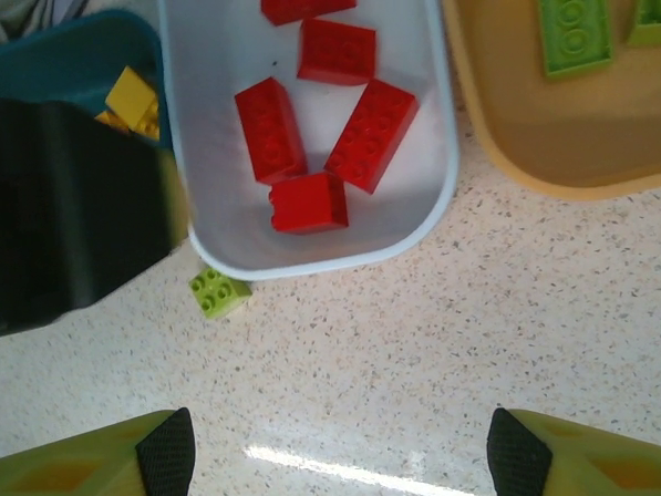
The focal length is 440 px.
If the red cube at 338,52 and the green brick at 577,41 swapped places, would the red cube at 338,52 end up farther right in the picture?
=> Yes.
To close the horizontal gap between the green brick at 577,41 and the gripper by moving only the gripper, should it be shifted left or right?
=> Right.
